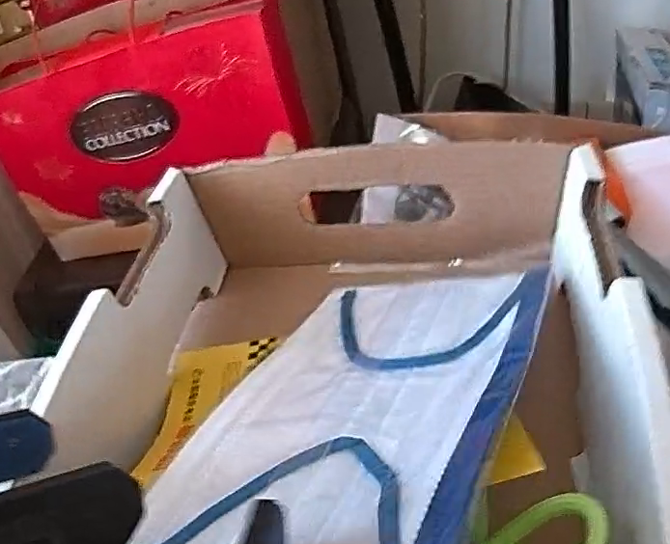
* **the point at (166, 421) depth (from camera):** 220 millimetres
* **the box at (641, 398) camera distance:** 134 millimetres
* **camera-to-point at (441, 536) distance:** 118 millimetres
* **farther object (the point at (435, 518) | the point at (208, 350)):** the point at (208, 350)
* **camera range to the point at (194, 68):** 499 millimetres
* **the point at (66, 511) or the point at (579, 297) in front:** the point at (66, 511)
